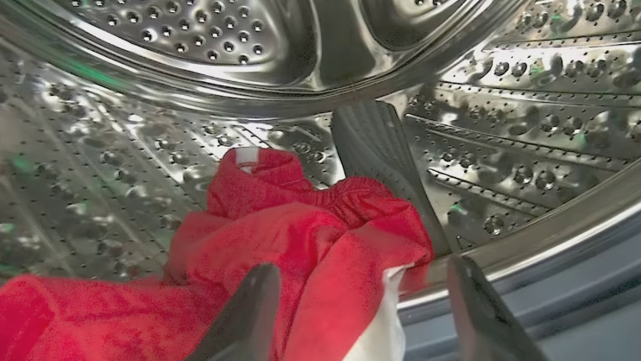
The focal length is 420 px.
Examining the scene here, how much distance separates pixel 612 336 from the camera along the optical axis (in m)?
0.130

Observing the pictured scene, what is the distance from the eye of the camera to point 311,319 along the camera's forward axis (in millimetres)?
141

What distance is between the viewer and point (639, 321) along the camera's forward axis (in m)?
0.127

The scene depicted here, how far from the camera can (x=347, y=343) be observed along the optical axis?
13.9 cm
